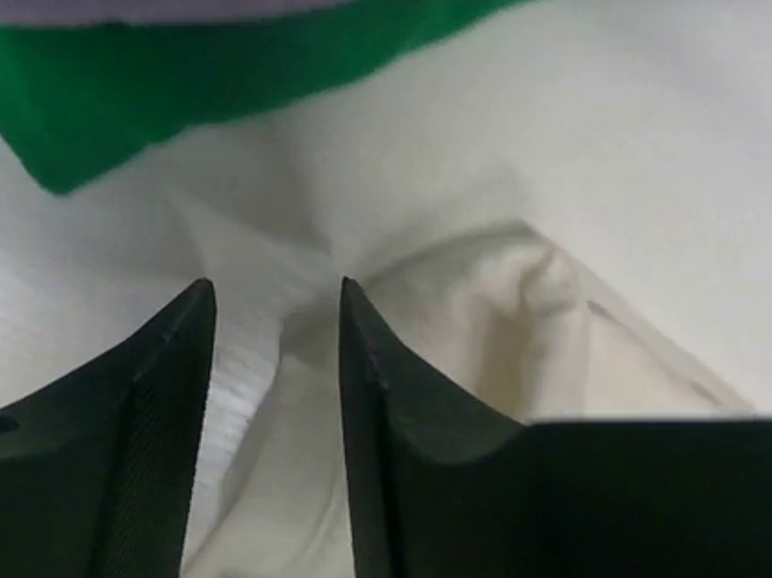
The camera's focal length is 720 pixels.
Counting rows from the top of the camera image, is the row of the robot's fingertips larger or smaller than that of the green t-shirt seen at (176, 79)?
Larger
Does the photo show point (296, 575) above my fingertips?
No
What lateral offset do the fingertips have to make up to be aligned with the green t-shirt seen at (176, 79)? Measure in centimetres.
Left by 1.5 cm
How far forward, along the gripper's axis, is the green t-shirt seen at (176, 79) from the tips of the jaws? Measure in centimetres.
1.0 cm
